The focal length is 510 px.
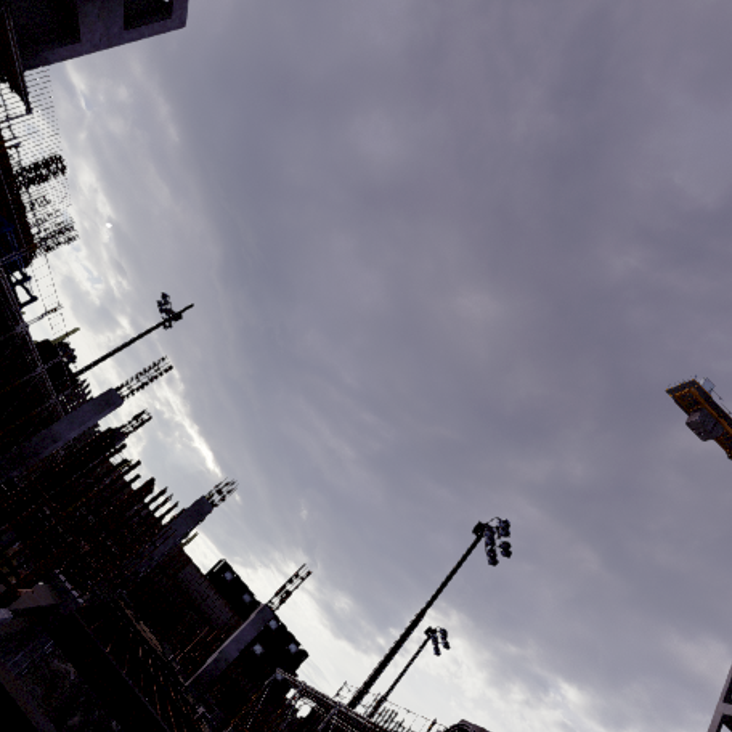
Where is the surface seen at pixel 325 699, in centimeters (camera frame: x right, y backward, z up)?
(-144, -1686, -1110)

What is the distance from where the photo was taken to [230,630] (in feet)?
145

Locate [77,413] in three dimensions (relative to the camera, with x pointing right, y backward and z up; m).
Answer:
(-9.87, -16.73, -1.63)

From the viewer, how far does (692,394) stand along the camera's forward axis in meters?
55.1

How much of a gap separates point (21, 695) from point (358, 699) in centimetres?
2177

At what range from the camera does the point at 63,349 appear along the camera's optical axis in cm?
3914

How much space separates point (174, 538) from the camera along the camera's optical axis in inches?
648

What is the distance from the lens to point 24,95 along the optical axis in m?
16.4

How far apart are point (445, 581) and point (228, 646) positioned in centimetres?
1024

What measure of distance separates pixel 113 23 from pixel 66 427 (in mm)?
14900

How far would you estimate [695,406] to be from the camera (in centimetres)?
5618

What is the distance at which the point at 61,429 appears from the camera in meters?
16.3

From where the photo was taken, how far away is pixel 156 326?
34145 millimetres

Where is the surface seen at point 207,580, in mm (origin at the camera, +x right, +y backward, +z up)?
(-14413, -44909, -19333)

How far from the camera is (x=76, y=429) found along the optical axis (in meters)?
16.5
